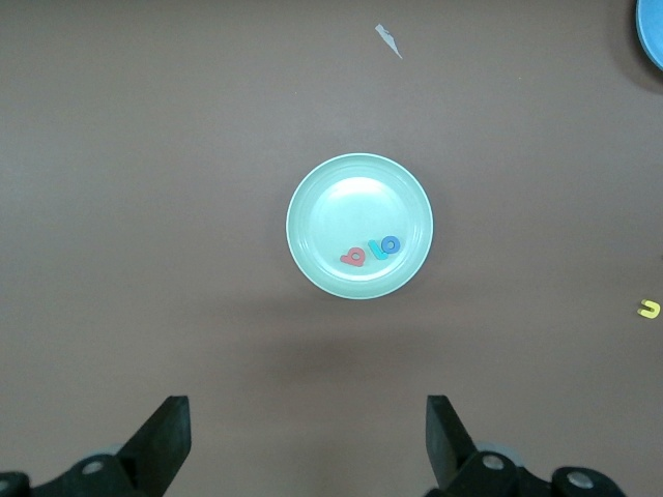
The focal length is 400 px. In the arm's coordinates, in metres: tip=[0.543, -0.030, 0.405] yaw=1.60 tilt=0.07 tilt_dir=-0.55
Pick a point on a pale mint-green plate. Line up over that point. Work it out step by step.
Pale mint-green plate: pixel (359, 209)
Going straight down, the gripper lands at: (339, 254)
Gap right in the picture ≈ 0.030 m
Gap up in the picture ≈ 0.062 m
Picture right, in the arm's axes = (cos(yaw), sin(yaw)) = (cos(1.60), sin(1.60)) = (-0.029, 1.000)
Picture up, in the arm's axes = (-sin(yaw), cos(yaw)) = (-1.000, -0.029)
Move = gap right * picture right + gap up * picture up = 0.030 * (-0.029, 1.000) + 0.062 * (-1.000, -0.029) = (-0.063, 0.028) m
Goal = tip + move = (0.543, -0.030) + (-0.063, 0.028) = (0.480, -0.002) m
Distance to move = sqrt((-0.063)^2 + 0.028^2) = 0.069 m
Lined up already (within 0.02 m)? 0.069 >= 0.02, so no
